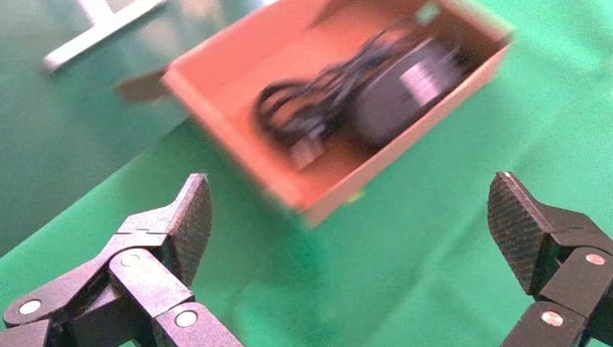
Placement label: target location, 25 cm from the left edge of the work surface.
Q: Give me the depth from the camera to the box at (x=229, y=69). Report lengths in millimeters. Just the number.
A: 395
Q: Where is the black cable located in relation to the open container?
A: Inside the container.
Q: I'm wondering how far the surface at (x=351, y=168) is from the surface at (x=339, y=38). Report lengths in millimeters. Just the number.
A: 148
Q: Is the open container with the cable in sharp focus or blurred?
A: It is blurred.
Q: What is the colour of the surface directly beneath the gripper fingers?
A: Green.
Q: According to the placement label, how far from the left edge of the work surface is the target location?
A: 25 cm.
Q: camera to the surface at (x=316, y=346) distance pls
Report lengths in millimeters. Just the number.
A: 304
